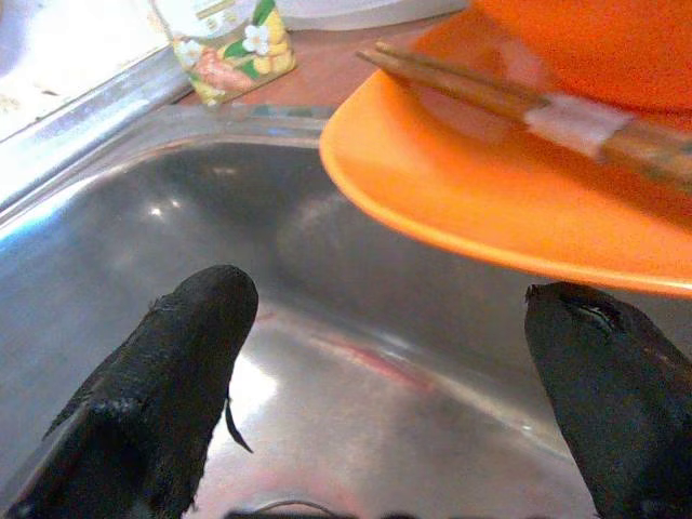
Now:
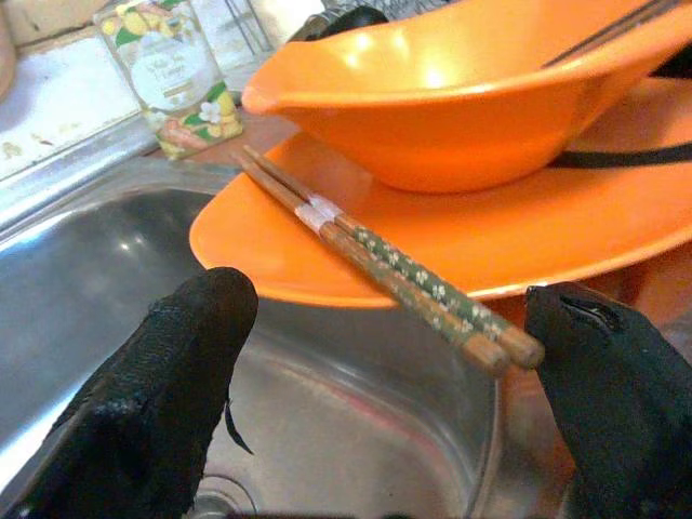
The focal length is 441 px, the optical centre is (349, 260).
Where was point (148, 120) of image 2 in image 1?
[178, 54]
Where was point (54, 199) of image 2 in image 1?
[68, 163]
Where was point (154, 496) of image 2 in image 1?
on the gripper
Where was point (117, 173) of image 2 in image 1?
[142, 126]
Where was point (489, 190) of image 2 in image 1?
out of view
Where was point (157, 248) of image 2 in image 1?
[202, 219]
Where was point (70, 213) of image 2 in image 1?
[92, 179]
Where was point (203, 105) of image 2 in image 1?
[248, 29]
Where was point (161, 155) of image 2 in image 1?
[195, 100]
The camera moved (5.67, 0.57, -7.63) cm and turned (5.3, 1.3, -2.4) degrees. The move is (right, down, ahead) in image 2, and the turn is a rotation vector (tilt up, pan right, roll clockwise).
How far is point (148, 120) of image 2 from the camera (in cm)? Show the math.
In image 1: (178, 54)
Lens distortion: small
Without the rotation = (178, 54) rotated by (-5.3, -1.3, 2.4) degrees = (181, 93)
Shift in x = 181 - 148 = 33 px
Pixels from centre = 181 - 349 = -168 px
Depth = (focal length · move right - pixels from centre · move ahead) / shift = (441 · 5.67 - (-168) · (-7.63)) / 33 = (2500.47 - 1281.84) / 33 = 1218.63 / 33 = 36.9 cm
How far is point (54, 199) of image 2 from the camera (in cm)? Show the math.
In image 1: (68, 163)
Lens distortion: small
Without the rotation = (68, 163) rotated by (-5.3, -1.3, 2.4) degrees = (62, 192)
Shift in x = 62 - 54 = 8 px, too small to triangulate
Depth ≈ 38.3 cm
